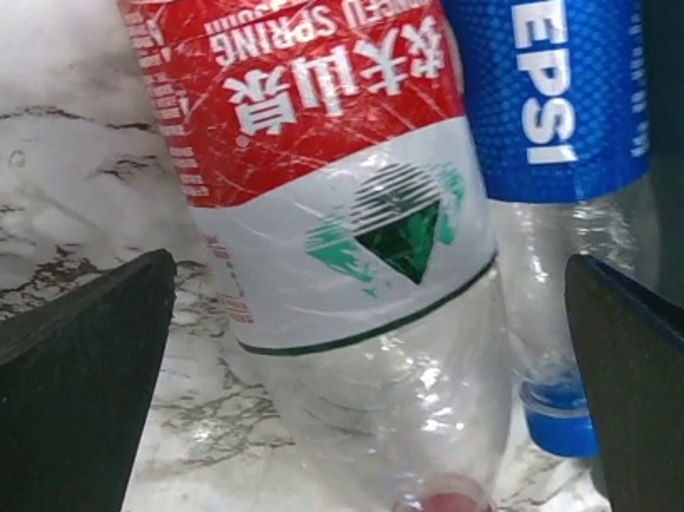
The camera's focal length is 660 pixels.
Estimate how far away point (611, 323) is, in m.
0.117
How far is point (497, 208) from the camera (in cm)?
18.4
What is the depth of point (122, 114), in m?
0.158
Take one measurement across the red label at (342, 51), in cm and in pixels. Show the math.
Real span ~ 6.5 cm
Edges: (153, 98), (446, 26)
Span in the image = sqrt((446 - 153)**2 + (98 - 26)**2) = 302 px
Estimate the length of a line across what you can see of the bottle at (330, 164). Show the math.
Real span ~ 6.4 cm
Edges: (191, 209), (465, 121)
Span in the image = sqrt((465 - 191)**2 + (209 - 121)**2) = 288 px
